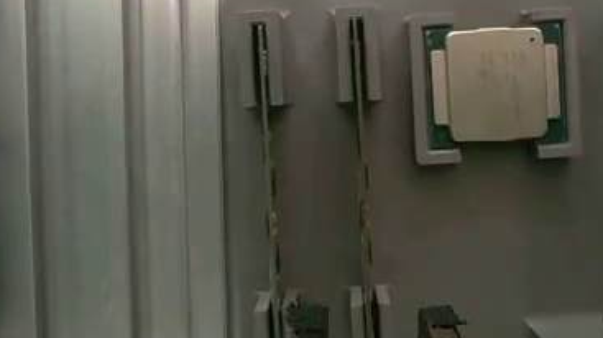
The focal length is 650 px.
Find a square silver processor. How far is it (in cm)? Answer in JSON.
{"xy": [497, 64], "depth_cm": 24.7}
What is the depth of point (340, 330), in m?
0.258
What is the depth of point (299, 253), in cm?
26.0
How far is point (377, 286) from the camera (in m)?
0.255
